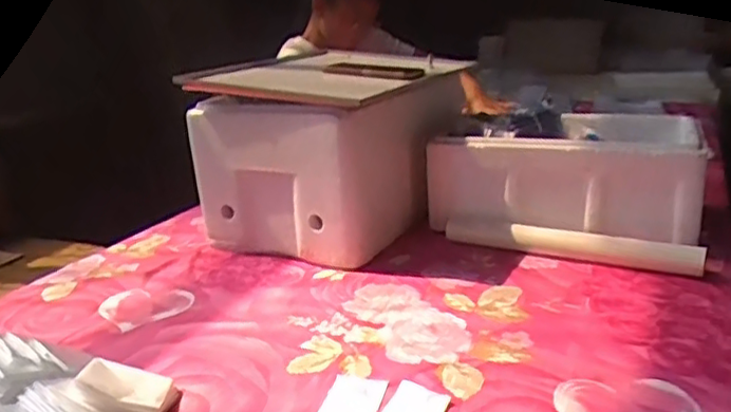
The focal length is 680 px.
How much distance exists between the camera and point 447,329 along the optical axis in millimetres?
773

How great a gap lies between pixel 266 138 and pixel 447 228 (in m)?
0.30

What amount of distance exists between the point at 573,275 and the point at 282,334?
382 mm

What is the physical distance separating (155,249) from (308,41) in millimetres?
740

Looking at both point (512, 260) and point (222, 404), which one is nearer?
point (222, 404)

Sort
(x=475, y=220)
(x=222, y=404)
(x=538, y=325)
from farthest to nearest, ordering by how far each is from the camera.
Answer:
(x=475, y=220)
(x=538, y=325)
(x=222, y=404)

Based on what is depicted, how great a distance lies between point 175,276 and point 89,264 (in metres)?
0.15

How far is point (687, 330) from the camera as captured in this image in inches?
29.12

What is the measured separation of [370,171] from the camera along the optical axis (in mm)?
948

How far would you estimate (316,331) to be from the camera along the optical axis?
2.600ft

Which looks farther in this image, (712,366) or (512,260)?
(512,260)

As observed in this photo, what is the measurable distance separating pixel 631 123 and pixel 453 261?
45.2 cm

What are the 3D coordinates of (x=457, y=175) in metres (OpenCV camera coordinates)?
(0.137, -0.045, 1.006)

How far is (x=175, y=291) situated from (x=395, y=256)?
0.31 m

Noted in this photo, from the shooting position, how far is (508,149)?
3.252 feet

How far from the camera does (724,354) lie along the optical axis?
0.69 m

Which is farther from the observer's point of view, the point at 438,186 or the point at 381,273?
the point at 438,186

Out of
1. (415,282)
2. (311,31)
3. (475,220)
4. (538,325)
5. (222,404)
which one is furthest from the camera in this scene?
(311,31)

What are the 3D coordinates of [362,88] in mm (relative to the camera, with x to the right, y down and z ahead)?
(-4, -181, 1041)

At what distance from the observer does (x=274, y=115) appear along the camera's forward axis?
0.92 m

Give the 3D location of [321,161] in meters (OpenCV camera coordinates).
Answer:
(-0.059, -0.060, 0.905)

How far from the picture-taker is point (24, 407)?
25.21 inches

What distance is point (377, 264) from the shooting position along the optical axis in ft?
3.14
